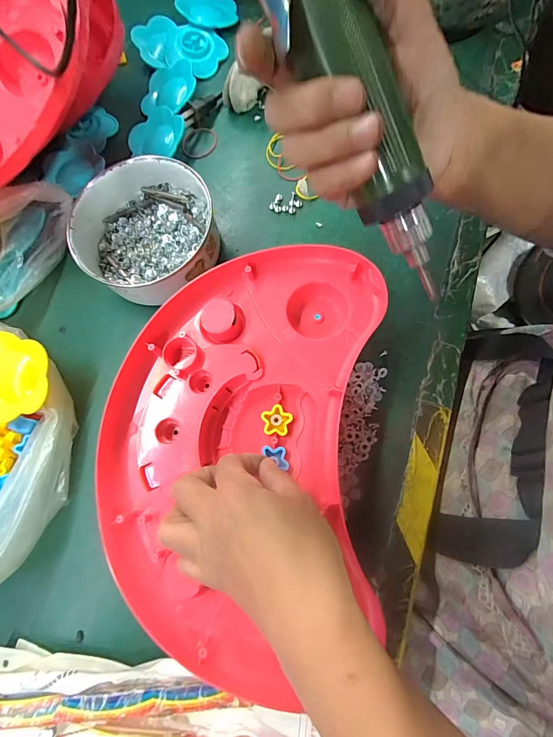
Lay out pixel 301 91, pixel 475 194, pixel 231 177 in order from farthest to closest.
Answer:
pixel 231 177, pixel 475 194, pixel 301 91

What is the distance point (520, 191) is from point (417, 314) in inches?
4.98

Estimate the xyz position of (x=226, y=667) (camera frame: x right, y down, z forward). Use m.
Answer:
(-0.035, 0.210, 0.240)

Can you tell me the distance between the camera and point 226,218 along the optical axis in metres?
0.386

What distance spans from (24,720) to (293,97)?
458 millimetres

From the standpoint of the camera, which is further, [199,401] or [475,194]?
[199,401]

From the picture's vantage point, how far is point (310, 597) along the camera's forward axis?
0.165 meters

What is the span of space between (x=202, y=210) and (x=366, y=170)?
9.16 inches

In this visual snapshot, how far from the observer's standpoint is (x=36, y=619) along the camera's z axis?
297 mm

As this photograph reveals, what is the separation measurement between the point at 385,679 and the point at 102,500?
225mm

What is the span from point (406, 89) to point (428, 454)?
26.3 cm

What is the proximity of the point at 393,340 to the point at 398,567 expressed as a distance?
0.651ft

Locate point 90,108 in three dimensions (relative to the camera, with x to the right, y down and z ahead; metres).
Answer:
(-0.230, -0.322, 0.423)

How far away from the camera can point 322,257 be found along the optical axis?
1.041 ft

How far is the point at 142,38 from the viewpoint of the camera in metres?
0.426

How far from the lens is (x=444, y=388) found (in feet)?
1.037

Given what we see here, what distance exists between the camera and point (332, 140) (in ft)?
0.555

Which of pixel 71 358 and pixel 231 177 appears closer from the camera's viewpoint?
pixel 71 358

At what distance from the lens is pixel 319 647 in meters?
0.155

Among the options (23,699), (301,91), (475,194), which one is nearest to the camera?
(301,91)

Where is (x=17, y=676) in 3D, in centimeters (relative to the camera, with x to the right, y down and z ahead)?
(-20.6, 24.5, 27.3)

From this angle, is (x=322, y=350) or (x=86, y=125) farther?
(x=86, y=125)

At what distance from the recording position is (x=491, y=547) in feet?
0.783
